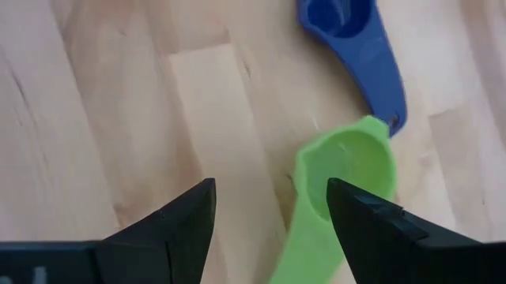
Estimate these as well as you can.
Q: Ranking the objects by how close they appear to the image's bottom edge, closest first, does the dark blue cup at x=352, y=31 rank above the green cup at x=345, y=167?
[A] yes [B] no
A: B
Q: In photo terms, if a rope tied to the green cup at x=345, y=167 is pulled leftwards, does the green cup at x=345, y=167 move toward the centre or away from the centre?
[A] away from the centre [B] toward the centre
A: B
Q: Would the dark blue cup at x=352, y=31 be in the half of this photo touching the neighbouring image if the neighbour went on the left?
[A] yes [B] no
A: B
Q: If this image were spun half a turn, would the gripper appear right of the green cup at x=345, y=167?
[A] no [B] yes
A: B
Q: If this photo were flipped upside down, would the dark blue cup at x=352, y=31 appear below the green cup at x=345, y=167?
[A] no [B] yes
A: B
